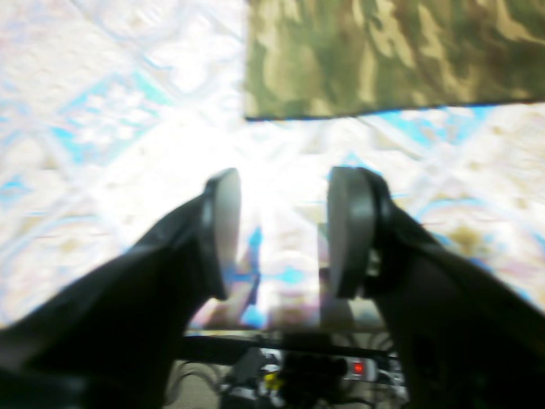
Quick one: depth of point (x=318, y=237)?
Roughly 7.3 in from the viewpoint.
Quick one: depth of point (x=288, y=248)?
Roughly 7.3 in from the viewpoint.
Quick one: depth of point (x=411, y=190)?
Roughly 7.3 in from the viewpoint.
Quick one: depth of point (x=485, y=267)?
Roughly 6.3 in from the viewpoint.
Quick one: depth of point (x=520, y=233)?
Roughly 6.5 in from the viewpoint.
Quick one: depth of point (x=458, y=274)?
Roughly 2.4 in from the viewpoint.
